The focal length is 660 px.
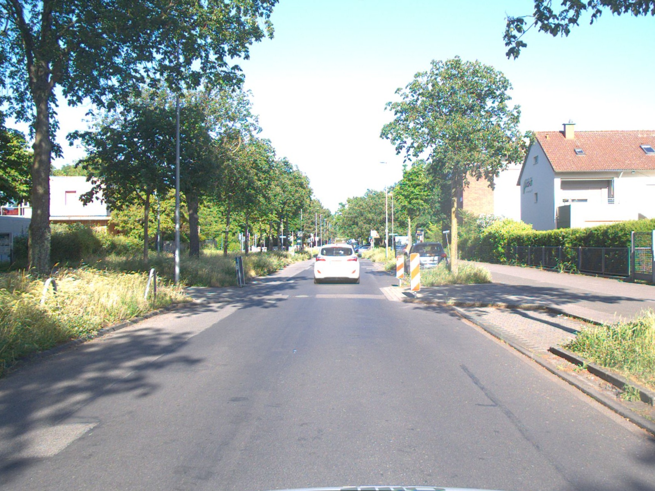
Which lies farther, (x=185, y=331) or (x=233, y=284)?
(x=233, y=284)

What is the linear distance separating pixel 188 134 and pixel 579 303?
1534cm

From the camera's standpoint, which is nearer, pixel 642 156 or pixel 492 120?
pixel 492 120

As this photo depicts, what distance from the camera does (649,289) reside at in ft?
58.2

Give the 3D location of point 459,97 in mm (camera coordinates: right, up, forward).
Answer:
(5110, 5453, 25401)

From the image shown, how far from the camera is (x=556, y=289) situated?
18.8m

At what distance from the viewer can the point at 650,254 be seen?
72.7ft

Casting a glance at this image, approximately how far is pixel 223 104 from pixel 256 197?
1290 cm

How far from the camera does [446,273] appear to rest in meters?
24.4

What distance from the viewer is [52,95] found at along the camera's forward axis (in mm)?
16217

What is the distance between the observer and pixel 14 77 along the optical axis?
21.9 m

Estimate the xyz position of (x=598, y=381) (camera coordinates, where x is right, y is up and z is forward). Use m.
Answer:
(3.08, -1.47, 7.39)

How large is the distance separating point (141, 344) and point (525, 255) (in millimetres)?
28132

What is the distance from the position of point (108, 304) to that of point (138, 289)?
4.18 ft

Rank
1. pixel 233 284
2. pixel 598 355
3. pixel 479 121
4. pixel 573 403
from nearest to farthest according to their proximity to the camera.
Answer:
pixel 573 403 → pixel 598 355 → pixel 479 121 → pixel 233 284

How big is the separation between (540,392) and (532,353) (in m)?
2.56

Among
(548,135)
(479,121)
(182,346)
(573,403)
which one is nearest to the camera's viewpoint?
(573,403)

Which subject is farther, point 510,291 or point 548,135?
point 548,135

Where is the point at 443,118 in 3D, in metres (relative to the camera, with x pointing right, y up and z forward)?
(4.33, 4.52, 24.39)

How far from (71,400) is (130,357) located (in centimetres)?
242

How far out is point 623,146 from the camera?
46.3 meters

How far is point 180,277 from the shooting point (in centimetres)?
2145

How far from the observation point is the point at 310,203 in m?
77.8
